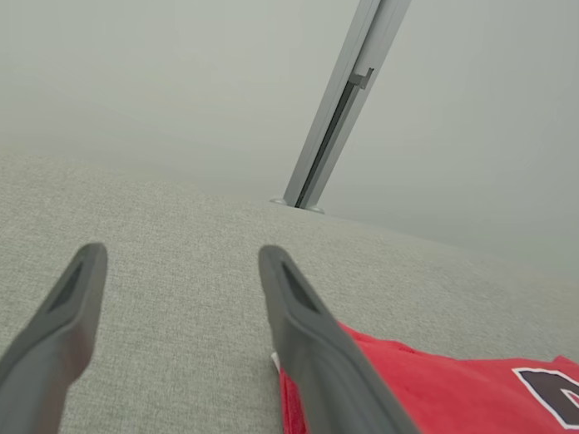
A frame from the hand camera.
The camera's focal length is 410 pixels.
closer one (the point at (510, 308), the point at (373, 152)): The point at (510, 308).
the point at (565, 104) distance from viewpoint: 792 millimetres.
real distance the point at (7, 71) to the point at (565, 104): 947 millimetres.
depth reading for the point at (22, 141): 658 millimetres.
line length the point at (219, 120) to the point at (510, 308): 499 millimetres.
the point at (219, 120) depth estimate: 704 millimetres.
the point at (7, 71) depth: 600 millimetres.
